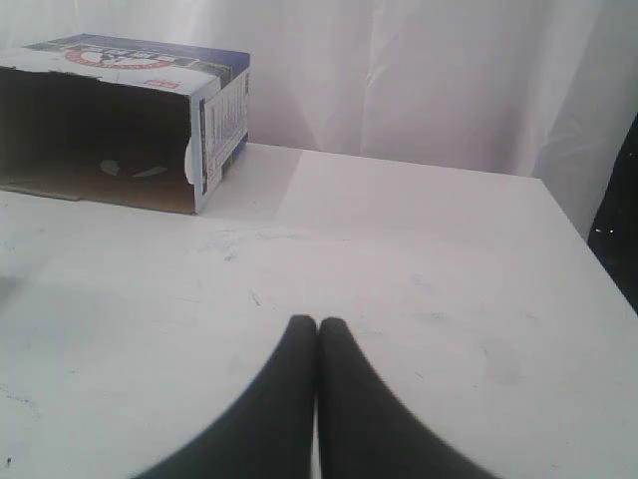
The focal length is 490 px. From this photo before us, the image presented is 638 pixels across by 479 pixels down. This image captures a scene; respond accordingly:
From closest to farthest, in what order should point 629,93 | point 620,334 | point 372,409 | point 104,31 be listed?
point 372,409 → point 620,334 → point 629,93 → point 104,31

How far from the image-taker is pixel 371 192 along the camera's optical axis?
637mm

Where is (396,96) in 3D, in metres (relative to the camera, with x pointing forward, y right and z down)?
(0.774, 0.124, -0.193)

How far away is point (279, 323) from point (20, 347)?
0.19 meters

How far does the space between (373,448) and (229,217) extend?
19.44 inches

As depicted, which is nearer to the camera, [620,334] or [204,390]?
[204,390]

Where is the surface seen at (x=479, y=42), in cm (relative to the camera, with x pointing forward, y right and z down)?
(72.1, 23.6, -25.7)

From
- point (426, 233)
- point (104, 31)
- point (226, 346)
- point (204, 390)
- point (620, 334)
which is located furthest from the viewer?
point (104, 31)

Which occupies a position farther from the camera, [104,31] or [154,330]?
[104,31]

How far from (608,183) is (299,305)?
628 millimetres

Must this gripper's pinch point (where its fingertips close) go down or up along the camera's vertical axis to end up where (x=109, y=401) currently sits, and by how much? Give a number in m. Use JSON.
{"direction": "down", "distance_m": 0.087}

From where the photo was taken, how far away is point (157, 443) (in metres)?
0.30

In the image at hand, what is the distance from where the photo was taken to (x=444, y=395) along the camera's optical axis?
350 millimetres

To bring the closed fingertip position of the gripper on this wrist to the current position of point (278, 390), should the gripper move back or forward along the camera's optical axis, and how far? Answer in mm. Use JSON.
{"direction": "back", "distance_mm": 38}

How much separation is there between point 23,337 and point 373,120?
1.918ft

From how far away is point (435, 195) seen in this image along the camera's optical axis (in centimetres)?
64.3

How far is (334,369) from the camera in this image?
90mm

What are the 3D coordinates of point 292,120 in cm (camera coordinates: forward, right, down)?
(81.6, -4.2, -16.4)

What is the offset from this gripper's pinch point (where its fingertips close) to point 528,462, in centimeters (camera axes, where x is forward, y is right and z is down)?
(18.9, 13.2, 12.0)

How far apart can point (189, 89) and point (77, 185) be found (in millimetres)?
199

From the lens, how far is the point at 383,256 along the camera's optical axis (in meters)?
0.50

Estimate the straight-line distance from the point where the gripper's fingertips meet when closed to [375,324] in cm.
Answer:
29.8

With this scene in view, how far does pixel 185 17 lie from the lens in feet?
2.50

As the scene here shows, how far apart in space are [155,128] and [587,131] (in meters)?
0.65

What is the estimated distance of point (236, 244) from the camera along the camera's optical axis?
1.638ft

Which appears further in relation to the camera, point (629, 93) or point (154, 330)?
point (629, 93)

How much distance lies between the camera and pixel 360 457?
0.06 meters
